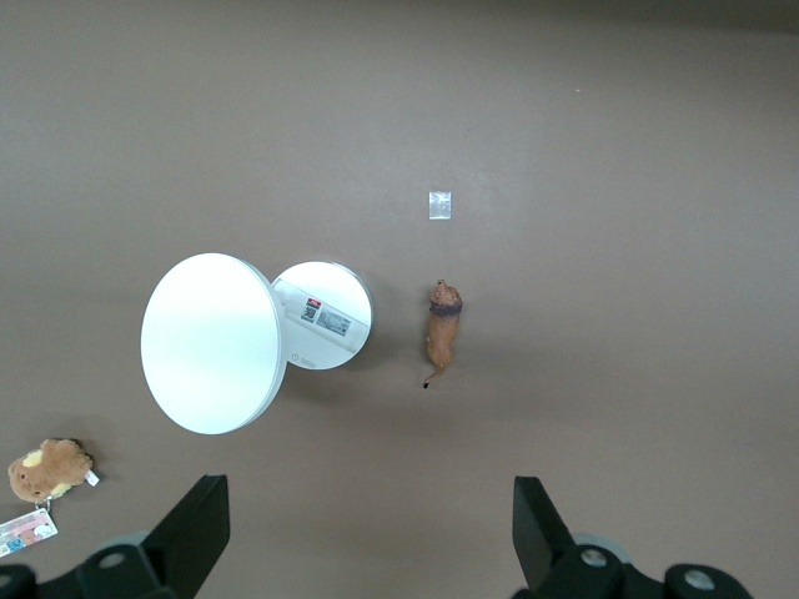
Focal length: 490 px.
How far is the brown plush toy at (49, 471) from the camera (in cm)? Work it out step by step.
Real size ≈ 5.7 cm
Edge pixels: (36, 451), (64, 492)
Size in pixels = √((64 − 36)² + (492 − 451)²) = 50 px
Depth = focal length × real size ÷ size in pixels = 490 × 5.7 ÷ 50 = 55.9 cm
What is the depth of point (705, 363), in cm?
55.5
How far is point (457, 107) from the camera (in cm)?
52.4
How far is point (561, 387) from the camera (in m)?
0.56
